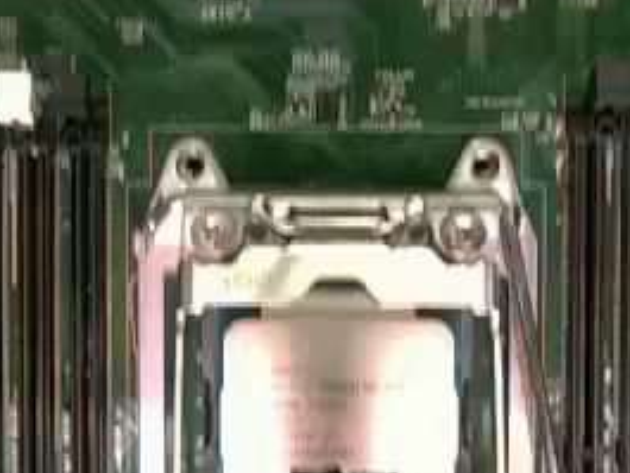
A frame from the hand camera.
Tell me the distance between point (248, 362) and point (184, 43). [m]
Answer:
0.06 m.
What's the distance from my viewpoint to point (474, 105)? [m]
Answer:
0.18 m.
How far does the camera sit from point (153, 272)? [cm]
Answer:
17 cm.
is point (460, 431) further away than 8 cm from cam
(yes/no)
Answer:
Yes.
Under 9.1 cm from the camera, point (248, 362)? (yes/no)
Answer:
No.
